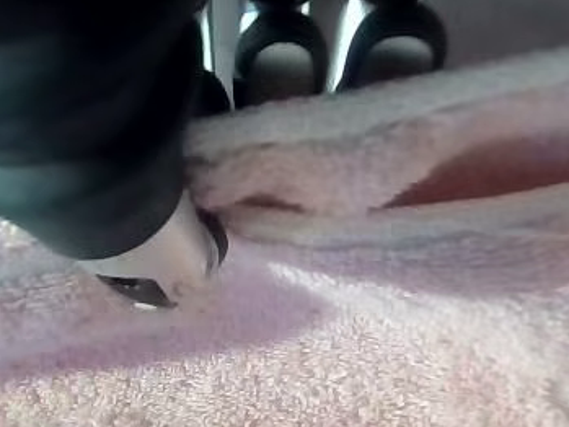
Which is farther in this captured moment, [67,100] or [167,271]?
[167,271]

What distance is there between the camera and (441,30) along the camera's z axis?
120 mm

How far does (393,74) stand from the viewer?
0.404 feet

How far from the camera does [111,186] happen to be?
6.5 cm

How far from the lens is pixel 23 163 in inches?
2.21

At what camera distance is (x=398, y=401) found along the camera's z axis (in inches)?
4.78

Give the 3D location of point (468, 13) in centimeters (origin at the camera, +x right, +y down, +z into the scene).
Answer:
(4.2, -4.6, 12.5)

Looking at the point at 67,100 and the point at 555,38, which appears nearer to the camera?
the point at 67,100

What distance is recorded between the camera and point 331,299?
11.9 cm

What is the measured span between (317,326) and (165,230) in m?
0.049

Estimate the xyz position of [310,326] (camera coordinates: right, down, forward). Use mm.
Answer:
(6, 27, 120)

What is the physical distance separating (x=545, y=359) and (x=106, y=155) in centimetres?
12.2

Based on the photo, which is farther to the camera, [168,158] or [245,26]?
[245,26]

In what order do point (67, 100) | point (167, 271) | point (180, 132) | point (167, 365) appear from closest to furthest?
point (67, 100)
point (180, 132)
point (167, 271)
point (167, 365)

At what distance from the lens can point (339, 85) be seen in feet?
0.413

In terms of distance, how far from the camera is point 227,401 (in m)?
0.117

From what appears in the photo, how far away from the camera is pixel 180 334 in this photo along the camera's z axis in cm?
11.9

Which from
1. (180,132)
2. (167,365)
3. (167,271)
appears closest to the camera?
(180,132)

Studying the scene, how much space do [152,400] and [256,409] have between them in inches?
1.00

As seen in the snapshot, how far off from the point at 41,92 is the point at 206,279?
6.2 centimetres

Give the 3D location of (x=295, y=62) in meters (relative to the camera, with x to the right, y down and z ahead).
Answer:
(0.002, -0.035, 0.118)

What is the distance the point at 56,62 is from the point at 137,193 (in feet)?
0.087
